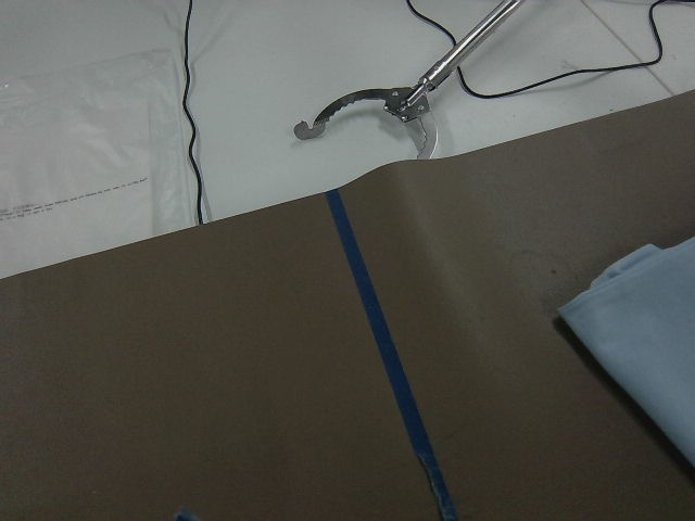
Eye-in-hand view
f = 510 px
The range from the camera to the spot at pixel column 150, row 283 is fourteen inches.
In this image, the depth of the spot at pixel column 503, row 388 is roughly twelve inches.
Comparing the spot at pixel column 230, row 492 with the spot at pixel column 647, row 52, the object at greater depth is the spot at pixel column 647, row 52.
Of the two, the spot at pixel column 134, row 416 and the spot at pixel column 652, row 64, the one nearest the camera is the spot at pixel column 134, row 416.
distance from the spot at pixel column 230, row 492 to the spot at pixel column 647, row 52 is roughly twenty-six inches
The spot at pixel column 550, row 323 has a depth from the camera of twelve inches.
